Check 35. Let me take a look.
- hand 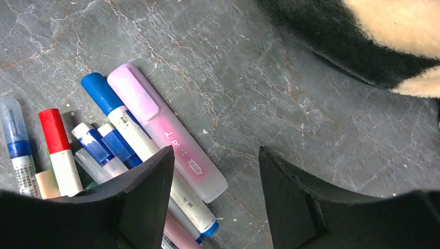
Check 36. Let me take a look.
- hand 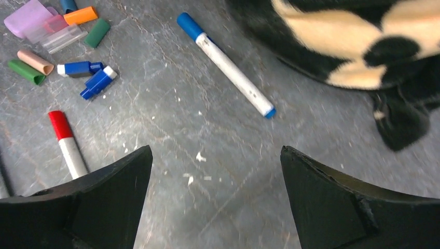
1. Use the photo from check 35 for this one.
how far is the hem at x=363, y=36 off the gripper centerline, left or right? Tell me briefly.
Roughly 74 millimetres to the right.
